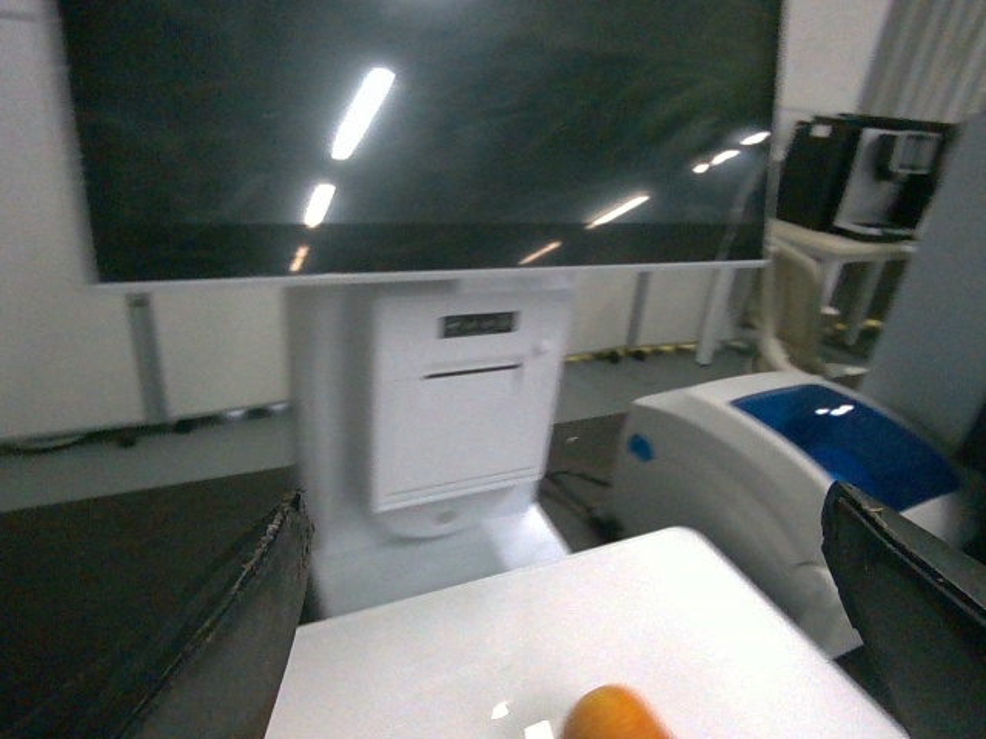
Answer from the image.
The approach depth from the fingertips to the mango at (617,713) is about 9.7cm.
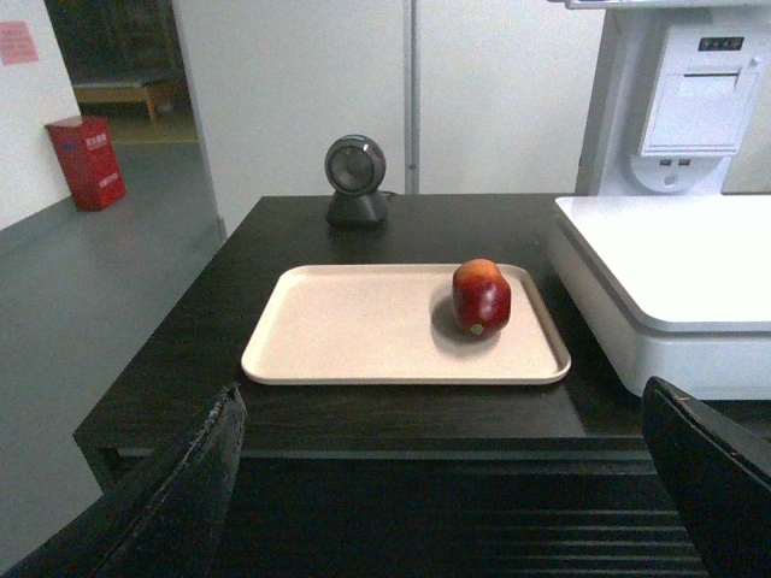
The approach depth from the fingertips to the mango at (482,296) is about 32.2cm.
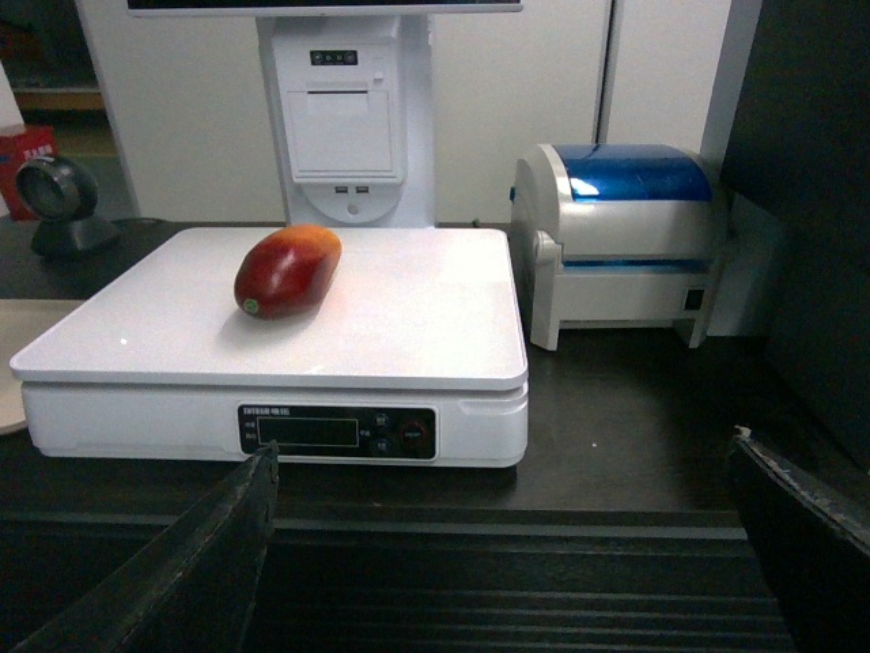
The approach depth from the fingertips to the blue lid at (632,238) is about 38.9cm.
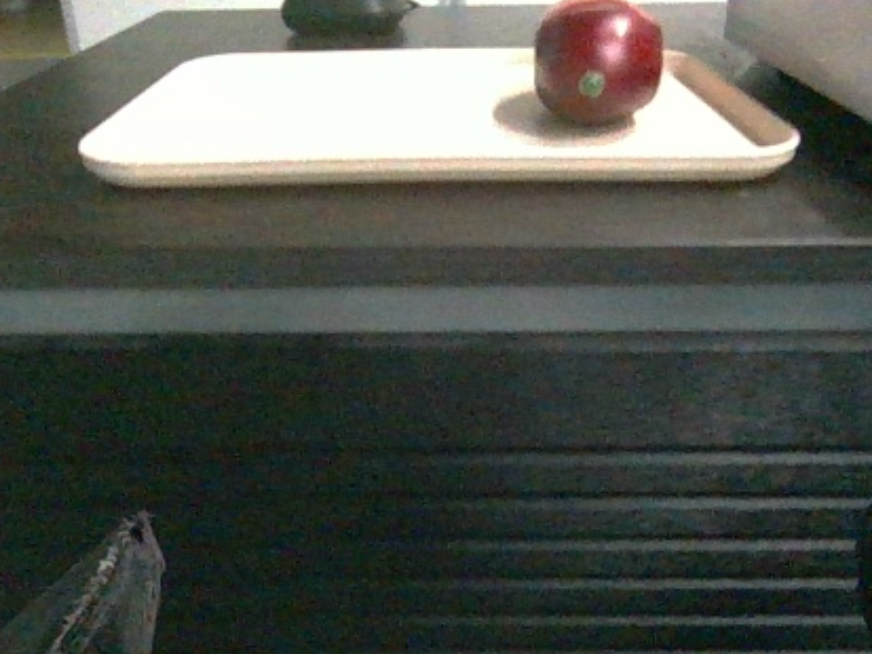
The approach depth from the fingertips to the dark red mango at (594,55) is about 32.4cm.
